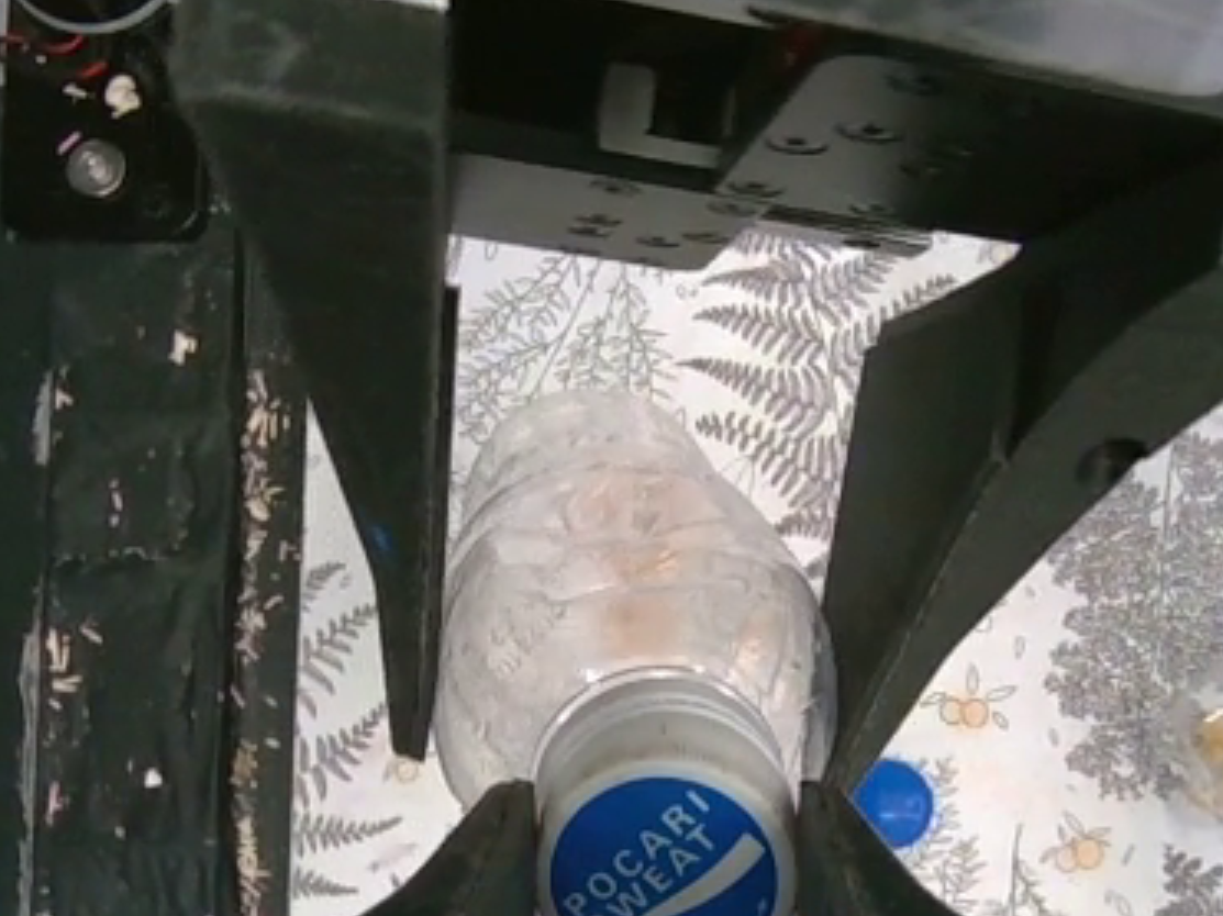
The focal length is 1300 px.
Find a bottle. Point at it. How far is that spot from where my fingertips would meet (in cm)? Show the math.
Where the fingertips would meet: at (671, 810), depth ≈ 14.9 cm
Bottle: at (634, 647), depth ≈ 17.0 cm
Ahead = object depth − fingertip depth = 17.0 − 14.9 = 2.1 cm
Right of the fingertips ≈ -0.5 cm
Down from the fingertips ≈ -1.9 cm
Total distance = √(ahead² + right² + down²) = √(2.1² + (-0.5)² + (-1.9)²) = 2.9 cm
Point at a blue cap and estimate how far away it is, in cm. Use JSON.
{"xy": [898, 802], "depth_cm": 42.9}
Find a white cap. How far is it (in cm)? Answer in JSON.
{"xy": [664, 795], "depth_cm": 13.7}
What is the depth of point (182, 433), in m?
0.45
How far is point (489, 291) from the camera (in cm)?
45.2
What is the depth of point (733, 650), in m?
0.17
